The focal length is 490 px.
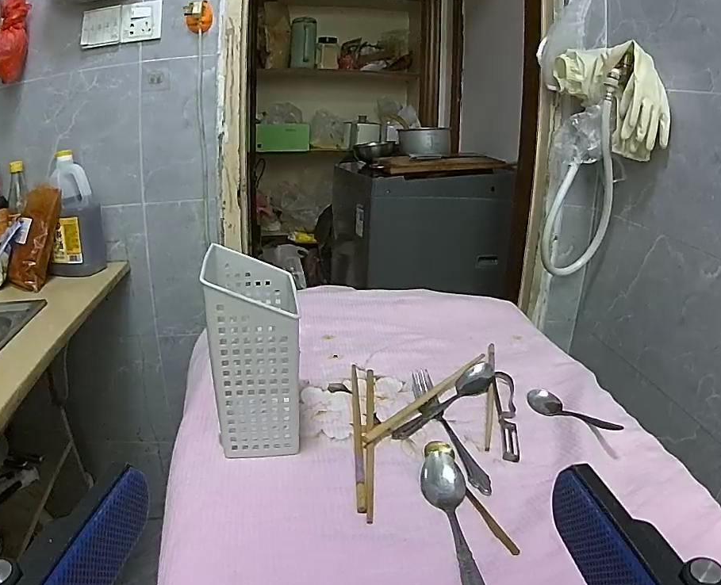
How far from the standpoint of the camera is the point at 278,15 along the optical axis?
77.97 inches

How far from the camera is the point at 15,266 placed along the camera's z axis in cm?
77.2

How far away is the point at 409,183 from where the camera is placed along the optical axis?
138.6 centimetres

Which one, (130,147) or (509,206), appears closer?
(130,147)

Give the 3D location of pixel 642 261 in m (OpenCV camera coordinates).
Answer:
(0.597, -0.074, 0.913)

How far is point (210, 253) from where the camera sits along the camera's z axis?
428mm

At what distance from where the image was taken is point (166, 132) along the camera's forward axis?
89.3cm

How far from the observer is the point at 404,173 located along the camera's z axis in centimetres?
138.0

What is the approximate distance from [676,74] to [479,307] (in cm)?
63.3

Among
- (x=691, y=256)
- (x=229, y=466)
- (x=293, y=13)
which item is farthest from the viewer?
(x=293, y=13)

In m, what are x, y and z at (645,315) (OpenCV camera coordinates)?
(0.602, 0.038, 0.906)

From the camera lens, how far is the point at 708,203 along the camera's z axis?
2.338ft

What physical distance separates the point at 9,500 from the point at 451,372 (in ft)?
2.843

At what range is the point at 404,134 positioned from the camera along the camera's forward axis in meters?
1.674

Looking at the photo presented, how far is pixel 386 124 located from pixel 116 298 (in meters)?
1.547

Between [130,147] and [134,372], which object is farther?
[134,372]

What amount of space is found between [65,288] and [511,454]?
31.65 inches

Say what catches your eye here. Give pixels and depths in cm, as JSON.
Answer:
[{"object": "white perforated utensil holder", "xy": [251, 363], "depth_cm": 38.2}, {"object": "fork", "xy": [442, 419], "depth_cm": 48.1}, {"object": "doorway", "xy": [390, 93], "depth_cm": 224.9}, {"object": "large spoon", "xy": [450, 505], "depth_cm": 36.2}, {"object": "small spoon", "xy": [542, 402], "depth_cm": 50.4}]
